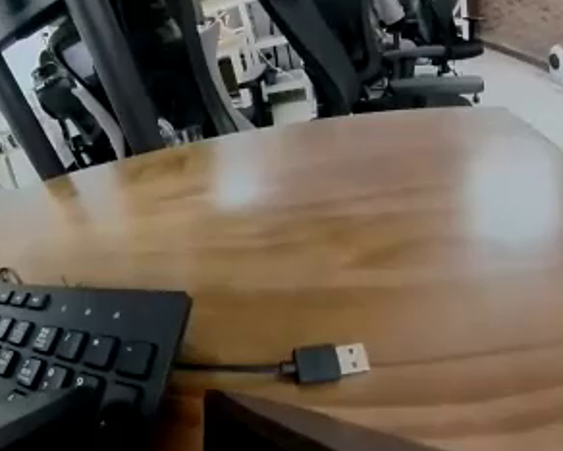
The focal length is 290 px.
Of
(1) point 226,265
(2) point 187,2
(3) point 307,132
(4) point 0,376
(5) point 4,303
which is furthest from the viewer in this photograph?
(2) point 187,2

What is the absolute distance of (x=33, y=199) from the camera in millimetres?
347

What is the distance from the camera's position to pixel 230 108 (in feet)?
3.076

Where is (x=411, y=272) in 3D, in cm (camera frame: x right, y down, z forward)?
(7.3, 2.4, 17.0)

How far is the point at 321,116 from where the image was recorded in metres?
1.043

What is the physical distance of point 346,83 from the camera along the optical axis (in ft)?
3.318

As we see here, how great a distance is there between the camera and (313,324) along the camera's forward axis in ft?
0.489

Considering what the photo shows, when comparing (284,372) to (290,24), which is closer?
(284,372)

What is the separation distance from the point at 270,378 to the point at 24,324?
0.396ft

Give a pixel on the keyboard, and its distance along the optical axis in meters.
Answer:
(18,330), 0.090 meters

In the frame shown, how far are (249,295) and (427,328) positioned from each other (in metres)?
0.093

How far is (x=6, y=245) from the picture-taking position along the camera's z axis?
0.252 metres

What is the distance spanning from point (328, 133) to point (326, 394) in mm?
267

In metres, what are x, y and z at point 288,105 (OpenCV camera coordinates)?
(0.107, -1.137, 2.831)

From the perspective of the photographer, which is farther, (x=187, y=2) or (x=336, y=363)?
(x=187, y=2)

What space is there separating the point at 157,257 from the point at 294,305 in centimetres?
10.9

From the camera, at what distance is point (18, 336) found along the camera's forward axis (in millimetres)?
89

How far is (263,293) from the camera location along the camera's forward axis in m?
0.167
